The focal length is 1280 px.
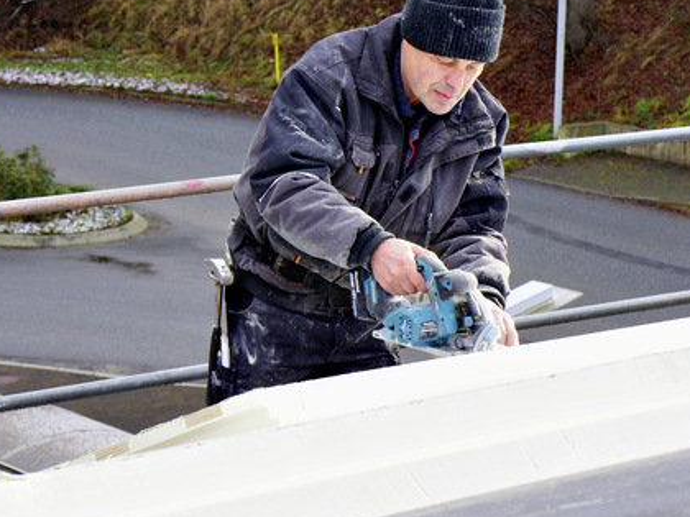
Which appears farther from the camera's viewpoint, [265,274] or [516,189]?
[516,189]

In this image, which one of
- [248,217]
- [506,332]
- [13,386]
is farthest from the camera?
[13,386]

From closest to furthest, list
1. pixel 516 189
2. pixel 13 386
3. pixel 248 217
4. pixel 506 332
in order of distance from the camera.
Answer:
pixel 506 332, pixel 248 217, pixel 13 386, pixel 516 189

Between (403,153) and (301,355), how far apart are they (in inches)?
22.4

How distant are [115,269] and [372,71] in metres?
10.5

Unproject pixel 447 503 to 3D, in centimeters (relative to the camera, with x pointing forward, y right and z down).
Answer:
(151, 12, 29)

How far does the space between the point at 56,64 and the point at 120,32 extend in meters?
2.35

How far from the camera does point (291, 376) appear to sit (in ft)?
10.6

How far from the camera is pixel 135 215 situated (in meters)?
15.3

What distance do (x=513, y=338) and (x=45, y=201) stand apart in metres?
1.47

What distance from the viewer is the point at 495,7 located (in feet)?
9.74

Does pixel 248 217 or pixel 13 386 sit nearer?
pixel 248 217

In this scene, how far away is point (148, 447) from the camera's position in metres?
1.86

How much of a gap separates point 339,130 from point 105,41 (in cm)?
2563

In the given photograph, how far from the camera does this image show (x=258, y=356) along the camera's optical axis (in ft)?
10.5

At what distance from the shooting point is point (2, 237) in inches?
558

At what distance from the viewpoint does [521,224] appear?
15006mm

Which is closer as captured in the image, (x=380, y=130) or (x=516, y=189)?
(x=380, y=130)

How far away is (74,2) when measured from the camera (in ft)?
94.4

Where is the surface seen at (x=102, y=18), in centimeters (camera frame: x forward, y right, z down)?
(2848, -544, -539)

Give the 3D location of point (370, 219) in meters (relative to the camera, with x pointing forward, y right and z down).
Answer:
(2.75, 0.05, -0.08)

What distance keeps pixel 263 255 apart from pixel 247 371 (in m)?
0.31

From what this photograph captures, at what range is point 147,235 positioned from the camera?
48.2 ft
